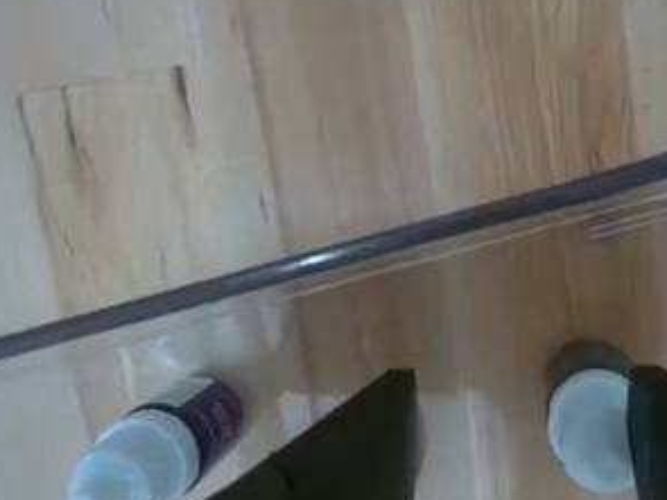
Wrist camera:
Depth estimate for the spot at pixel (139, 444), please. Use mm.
134
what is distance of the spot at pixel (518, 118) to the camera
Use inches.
5.9
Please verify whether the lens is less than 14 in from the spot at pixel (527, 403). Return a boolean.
true
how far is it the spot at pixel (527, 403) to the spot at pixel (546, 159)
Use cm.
5.3
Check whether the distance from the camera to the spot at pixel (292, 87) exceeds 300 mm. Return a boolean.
false
